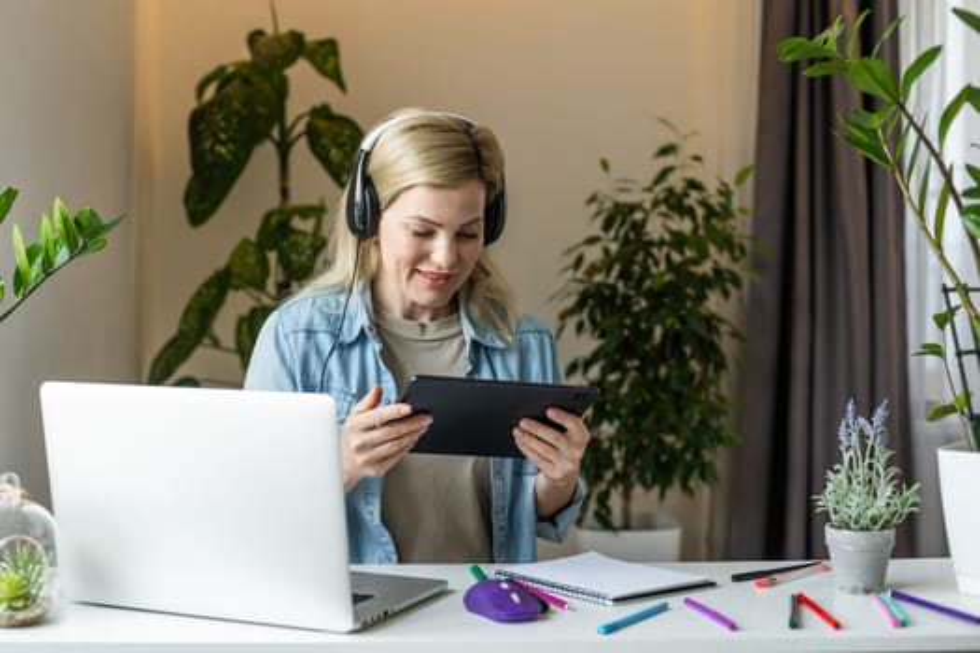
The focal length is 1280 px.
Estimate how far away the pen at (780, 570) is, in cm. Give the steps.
Edges: (730, 578), (819, 563)
True size parallel to the image plane ≈ 11.4 cm
Size in pixels = √((819 - 730)² + (578 - 563)²) = 90 px
Depth = focal length × true size / size in pixels = 1280 × 11.4 / 90 = 162.1 cm
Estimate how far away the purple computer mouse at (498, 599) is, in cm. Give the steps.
Edges: (462, 597), (544, 607)
True size parallel to the image plane ≈ 9.0 cm
Size in pixels = √((544 - 462)² + (607 - 597)²) = 83 px
Depth = focal length × true size / size in pixels = 1280 × 9.0 / 83 = 138.8 cm
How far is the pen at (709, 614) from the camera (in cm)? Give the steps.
Edges: (683, 598), (738, 629)
True size parallel to the image plane ≈ 6.9 cm
Size in pixels = √((738 - 683)² + (629 - 598)²) = 63 px
Depth = focal length × true size / size in pixels = 1280 × 6.9 / 63 = 140.2 cm
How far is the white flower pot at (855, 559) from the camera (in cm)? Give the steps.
Edges: (824, 536), (895, 536)
True size parallel to the image plane ≈ 8.5 cm
Size in pixels = 895 - 824 = 71 px
Depth = focal length × true size / size in pixels = 1280 × 8.5 / 71 = 153.2 cm
